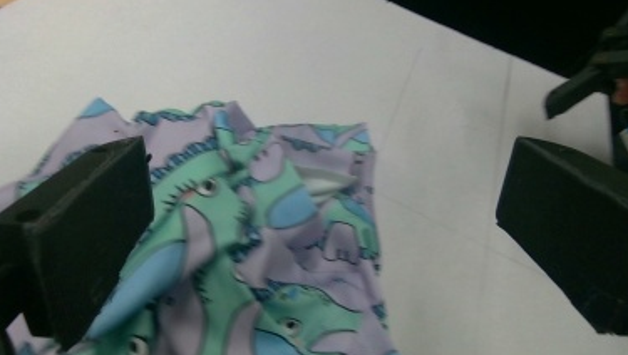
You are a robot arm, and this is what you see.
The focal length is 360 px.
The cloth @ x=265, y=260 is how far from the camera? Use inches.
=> Somewhere near 5.1 inches.
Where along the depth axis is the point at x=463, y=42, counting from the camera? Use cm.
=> 39.5 centimeters or so.
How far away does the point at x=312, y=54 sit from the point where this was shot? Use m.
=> Close to 0.325 meters.
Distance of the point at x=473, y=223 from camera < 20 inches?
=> yes
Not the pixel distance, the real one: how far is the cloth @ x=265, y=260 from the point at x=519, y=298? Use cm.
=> Looks like 19.2 centimeters.
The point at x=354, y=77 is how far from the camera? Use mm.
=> The point at x=354, y=77 sits about 320 millimeters away.
